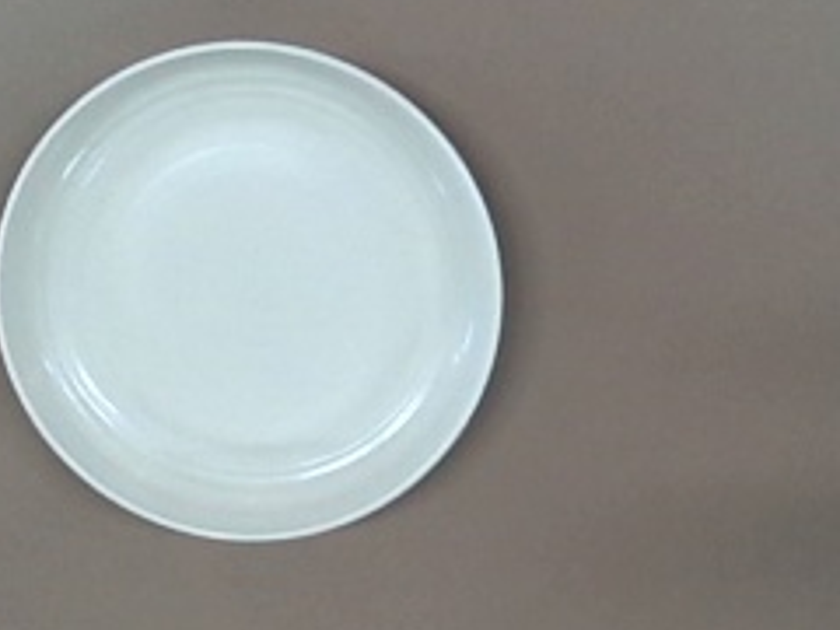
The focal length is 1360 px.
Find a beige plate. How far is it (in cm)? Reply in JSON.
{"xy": [250, 292], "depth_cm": 55.0}
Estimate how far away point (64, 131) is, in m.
0.52
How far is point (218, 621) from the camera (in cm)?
58.7
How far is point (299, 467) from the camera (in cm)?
56.3
